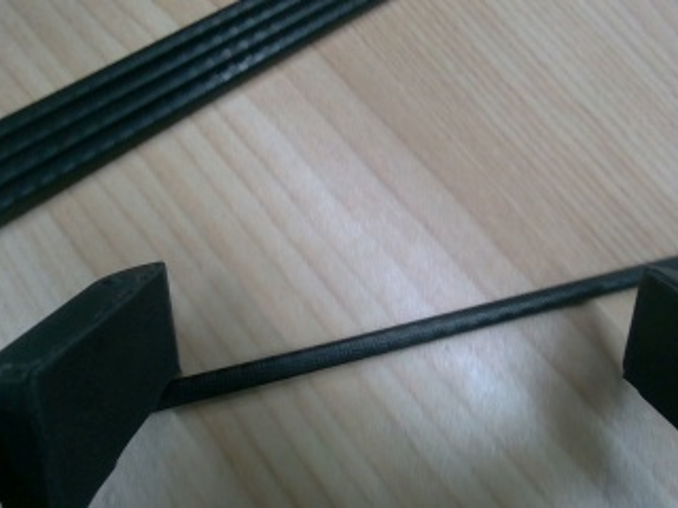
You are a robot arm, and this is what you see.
Quick one: depth of point (238, 202)? Give it in millimetres. Format: JSON
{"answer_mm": 108}
What's the distance to point (26, 316) from the camera position? Give it in millimetres. Format: JSON
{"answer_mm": 99}
Distance of point (479, 142) from the lens? Give it in millimetres. Format: JSON
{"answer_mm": 113}
What is the direct line distance between point (666, 263) and point (479, 142)? Give it in millimetres. Format: JSON
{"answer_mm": 51}
Checking: how far is point (490, 75) from my camera right now? Give it in millimetres. Format: JSON
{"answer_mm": 119}
